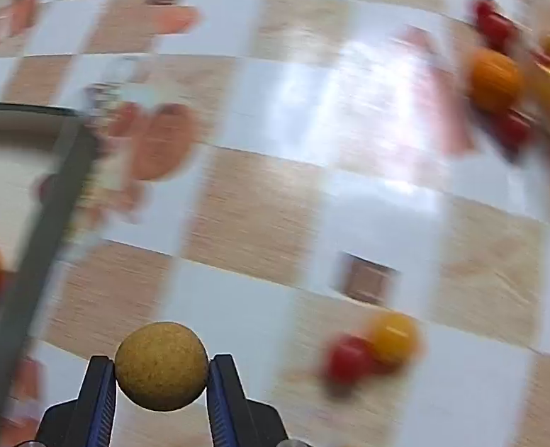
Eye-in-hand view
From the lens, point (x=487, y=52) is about 21.4 centimetres away.
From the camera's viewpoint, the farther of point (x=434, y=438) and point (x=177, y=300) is point (x=177, y=300).
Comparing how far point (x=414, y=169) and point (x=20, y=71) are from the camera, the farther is point (x=20, y=71).
